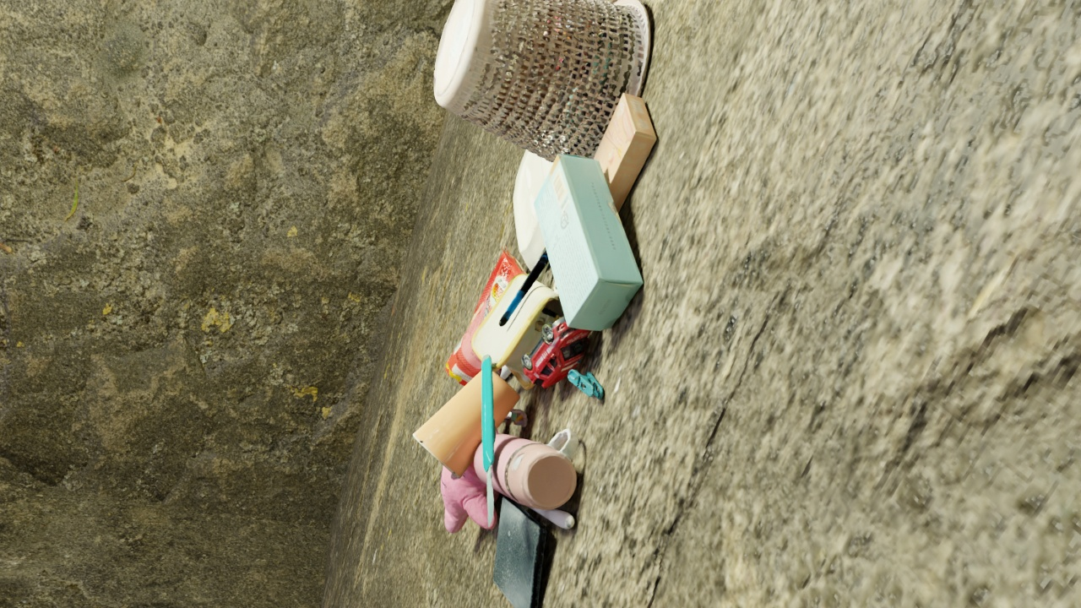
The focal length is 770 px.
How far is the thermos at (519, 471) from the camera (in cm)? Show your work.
Edges: (473, 462), (577, 483)
True span parallel to the image plane ≈ 11.3 cm
Apparent span = sqrt((577 - 473)^2 + (483 - 462)^2) = 106 px
Depth = focal length * true span / apparent span = 770 * 11.3 / 106 = 82.1 cm
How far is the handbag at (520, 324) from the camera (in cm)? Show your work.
Edges: (539, 282), (495, 370)
True span parallel to the image plane ≈ 12.2 cm
Apparent span = sqrt((539 - 495)^2 + (370 - 282)^2) = 98 px
Depth = focal length * true span / apparent span = 770 * 12.2 / 98 = 95.9 cm
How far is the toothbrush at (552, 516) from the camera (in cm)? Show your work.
Edges: (533, 508), (572, 528)
True span parallel to the image plane ≈ 4.7 cm
Apparent span = sqrt((572 - 533)^2 + (528 - 508)^2) = 44 px
Depth = focal length * true span / apparent span = 770 * 4.7 / 44 = 82.2 cm
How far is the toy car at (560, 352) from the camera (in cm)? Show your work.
Edges: (579, 329), (542, 388)
True span parallel to the image plane ≈ 7.4 cm
Apparent span = sqrt((579 - 542)^2 + (388 - 329)^2) = 70 px
Depth = focal length * true span / apparent span = 770 * 7.4 / 70 = 81.4 cm
